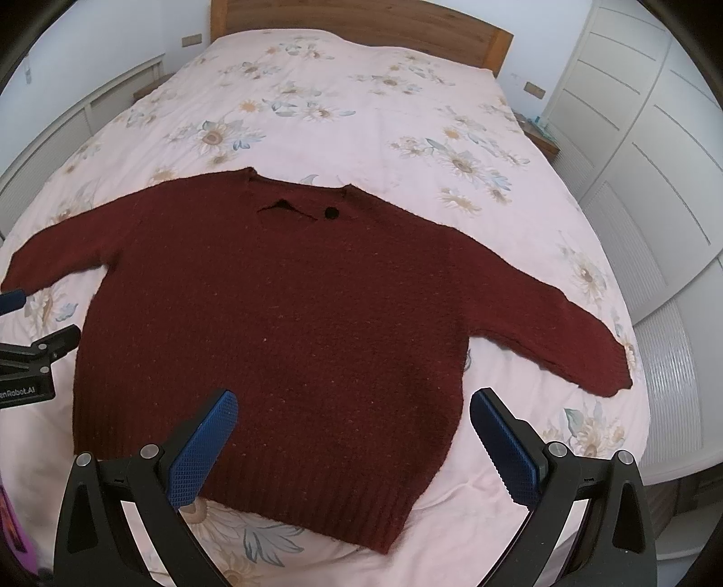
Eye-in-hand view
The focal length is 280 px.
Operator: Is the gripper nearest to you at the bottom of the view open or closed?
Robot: It is open
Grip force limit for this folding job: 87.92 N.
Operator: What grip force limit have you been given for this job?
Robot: 87.92 N
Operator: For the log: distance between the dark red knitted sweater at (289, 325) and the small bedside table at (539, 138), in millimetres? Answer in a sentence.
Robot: A string stretched from the dark red knitted sweater at (289, 325) to the small bedside table at (539, 138) would measure 1880 mm.
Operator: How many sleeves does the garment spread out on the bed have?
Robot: It has two sleeves.
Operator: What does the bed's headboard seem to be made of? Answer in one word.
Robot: Wood
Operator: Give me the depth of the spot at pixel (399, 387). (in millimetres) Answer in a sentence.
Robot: The estimated depth of the spot at pixel (399, 387) from the camera is 284 mm.
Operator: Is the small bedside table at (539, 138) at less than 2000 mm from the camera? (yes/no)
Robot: Yes.
